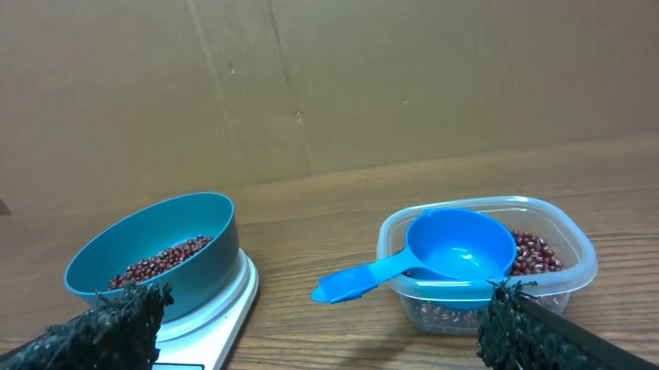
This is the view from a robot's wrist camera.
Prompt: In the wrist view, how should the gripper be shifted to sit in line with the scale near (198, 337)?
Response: Jog 12.2 cm left and 19.1 cm down.

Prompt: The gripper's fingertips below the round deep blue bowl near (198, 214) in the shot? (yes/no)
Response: Yes.

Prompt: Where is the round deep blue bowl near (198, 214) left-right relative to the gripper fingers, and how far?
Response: 16.4 cm left, more or less.

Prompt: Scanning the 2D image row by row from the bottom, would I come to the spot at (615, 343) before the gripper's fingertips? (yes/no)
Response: Yes.

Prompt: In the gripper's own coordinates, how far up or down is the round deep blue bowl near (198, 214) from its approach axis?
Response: Move the gripper 13.9 cm down.

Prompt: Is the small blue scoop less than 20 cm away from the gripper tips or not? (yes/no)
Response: no

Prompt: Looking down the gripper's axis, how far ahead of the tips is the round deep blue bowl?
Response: 29.3 cm or so.

